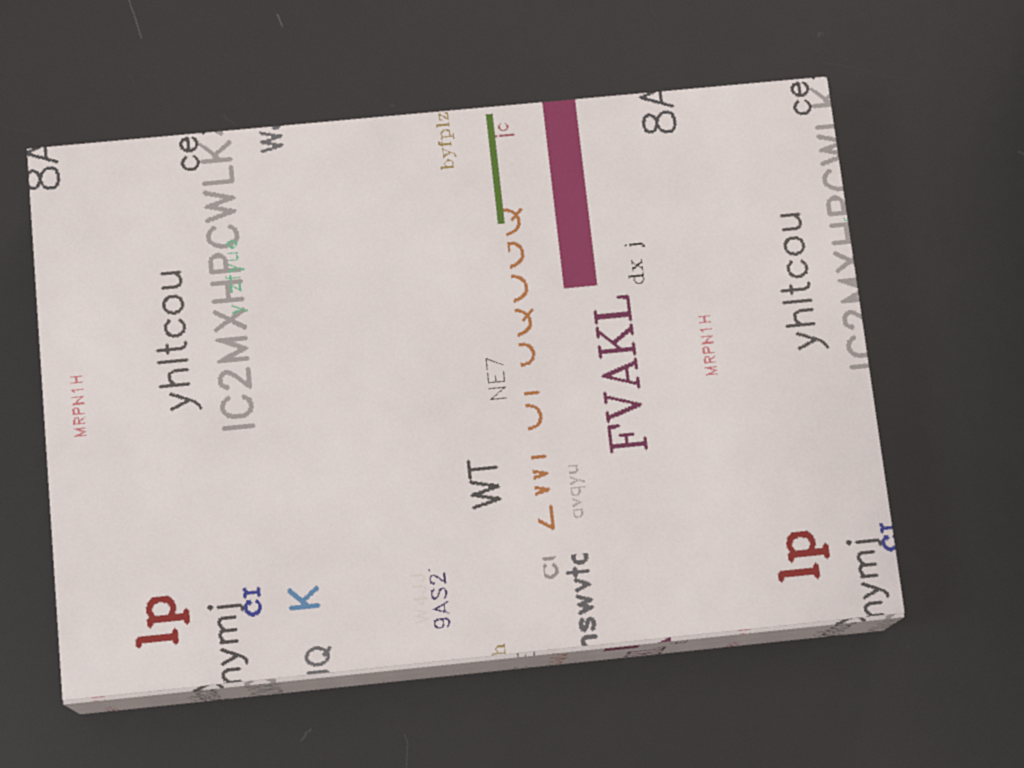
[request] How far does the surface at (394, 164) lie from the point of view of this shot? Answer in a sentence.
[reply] Looking through the camera, the surface at (394, 164) is about 24.0 inches away.
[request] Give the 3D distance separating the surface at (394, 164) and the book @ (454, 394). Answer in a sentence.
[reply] A straight line from the surface at (394, 164) to the book @ (454, 394) would be 2.5 inches long.
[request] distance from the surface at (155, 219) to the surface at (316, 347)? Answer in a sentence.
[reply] Between the surface at (155, 219) and the surface at (316, 347), the distance is 2.1 inches.
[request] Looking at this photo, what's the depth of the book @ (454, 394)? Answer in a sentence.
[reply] As far as I can tell, the book @ (454, 394) is 23.4 inches from the camera.
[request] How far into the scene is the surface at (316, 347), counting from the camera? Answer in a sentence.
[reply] From the viewpoint of this photo, the surface at (316, 347) is 23.5 inches away.
